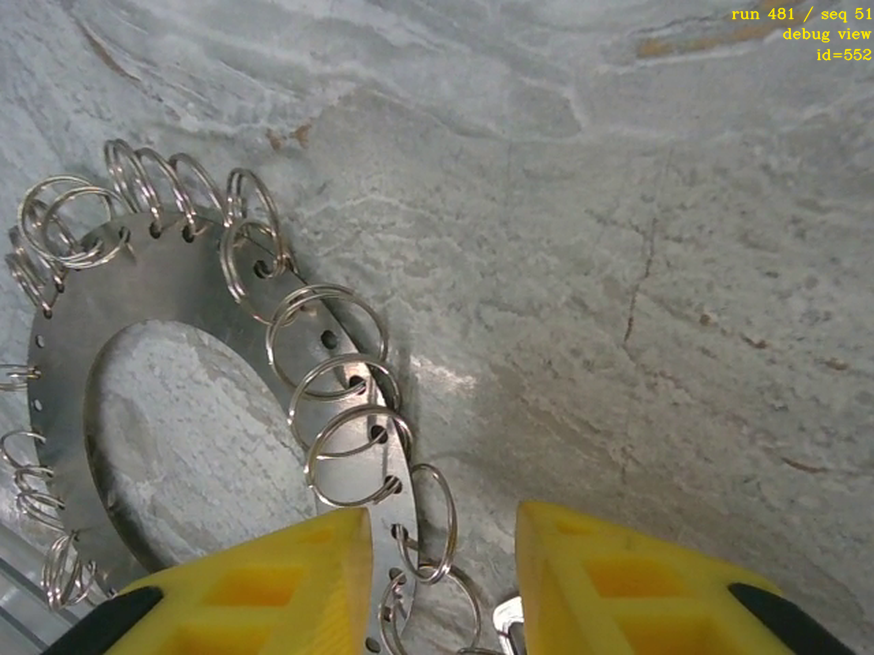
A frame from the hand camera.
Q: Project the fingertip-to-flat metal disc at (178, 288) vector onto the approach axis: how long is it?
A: 6 centimeters
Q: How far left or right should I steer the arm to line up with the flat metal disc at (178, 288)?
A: 7 centimeters left
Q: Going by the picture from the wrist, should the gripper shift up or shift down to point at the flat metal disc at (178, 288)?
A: up
